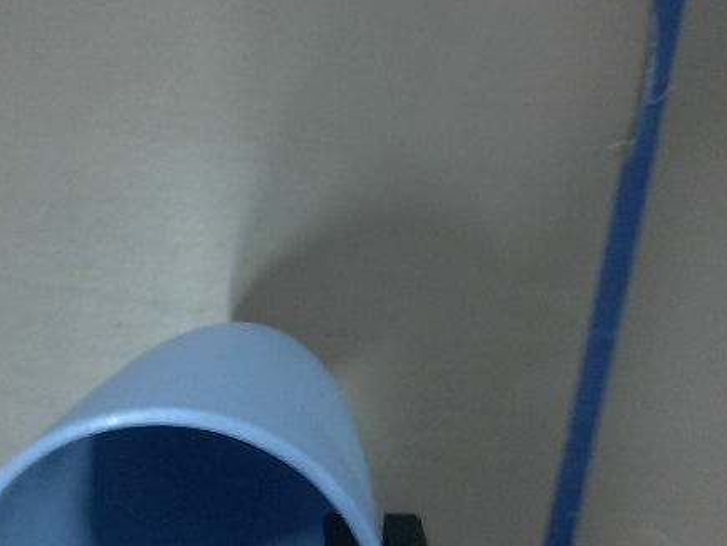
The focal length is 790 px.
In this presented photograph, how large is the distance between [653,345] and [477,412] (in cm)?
6.5

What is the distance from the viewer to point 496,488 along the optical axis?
29.0 cm

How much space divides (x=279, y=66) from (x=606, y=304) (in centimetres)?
13.8

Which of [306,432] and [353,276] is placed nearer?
[306,432]

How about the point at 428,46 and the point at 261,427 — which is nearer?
the point at 261,427

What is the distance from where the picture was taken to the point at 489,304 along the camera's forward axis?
0.28 meters

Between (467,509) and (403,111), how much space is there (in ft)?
0.48

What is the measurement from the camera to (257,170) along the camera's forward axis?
273 mm

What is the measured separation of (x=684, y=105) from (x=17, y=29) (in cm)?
22.6

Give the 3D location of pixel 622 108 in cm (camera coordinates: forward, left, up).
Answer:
(26.1, -8.4, 5.4)

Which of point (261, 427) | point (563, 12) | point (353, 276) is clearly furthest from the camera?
point (353, 276)

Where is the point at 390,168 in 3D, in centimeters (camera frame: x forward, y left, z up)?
(26.9, -0.9, 3.6)

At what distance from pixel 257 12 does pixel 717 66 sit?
0.15 meters

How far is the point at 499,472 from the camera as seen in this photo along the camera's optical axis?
289mm

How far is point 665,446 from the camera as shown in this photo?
0.28 meters

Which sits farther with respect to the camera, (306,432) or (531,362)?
(531,362)

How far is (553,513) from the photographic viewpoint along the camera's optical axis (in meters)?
0.29

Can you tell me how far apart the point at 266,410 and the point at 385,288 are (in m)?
0.13

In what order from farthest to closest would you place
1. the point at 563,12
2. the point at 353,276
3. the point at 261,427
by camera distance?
1. the point at 353,276
2. the point at 563,12
3. the point at 261,427

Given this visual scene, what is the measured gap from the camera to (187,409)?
0.14 m

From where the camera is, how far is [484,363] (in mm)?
281

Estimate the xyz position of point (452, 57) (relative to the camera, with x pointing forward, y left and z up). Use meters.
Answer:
(0.261, -0.029, 0.071)

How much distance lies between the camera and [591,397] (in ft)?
0.92
